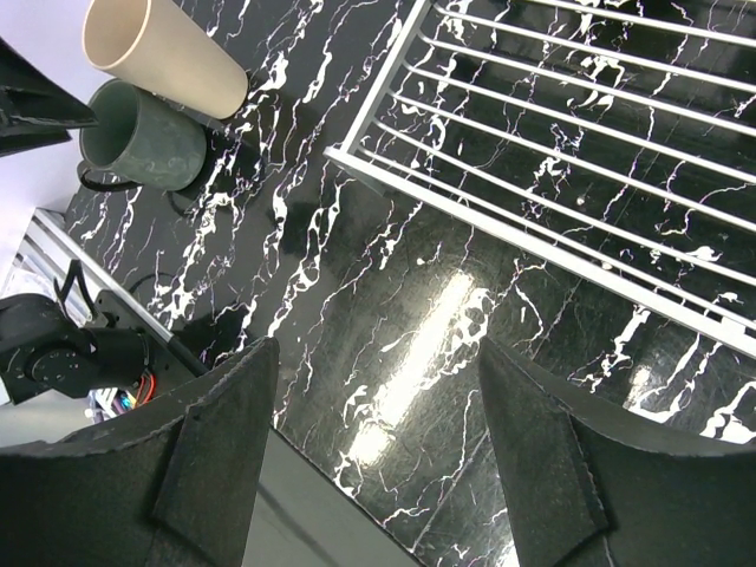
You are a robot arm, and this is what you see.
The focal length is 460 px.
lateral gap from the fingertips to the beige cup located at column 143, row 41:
left by 18.9 centimetres
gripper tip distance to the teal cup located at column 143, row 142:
38.7 centimetres
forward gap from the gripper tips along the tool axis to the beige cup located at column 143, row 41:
30.7 centimetres
